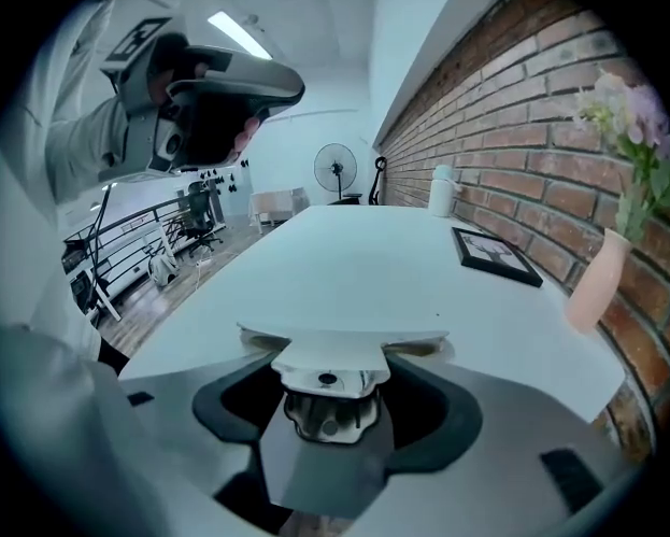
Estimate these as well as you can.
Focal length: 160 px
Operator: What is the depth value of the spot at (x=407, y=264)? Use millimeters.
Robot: 232 mm
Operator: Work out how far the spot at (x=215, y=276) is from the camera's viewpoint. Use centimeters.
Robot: 22.3 cm
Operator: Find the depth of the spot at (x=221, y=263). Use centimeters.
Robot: 194.6 cm
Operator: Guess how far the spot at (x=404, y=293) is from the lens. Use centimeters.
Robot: 17.5 cm
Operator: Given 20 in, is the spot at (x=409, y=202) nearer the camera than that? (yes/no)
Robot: no
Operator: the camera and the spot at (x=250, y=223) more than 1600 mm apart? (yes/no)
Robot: yes
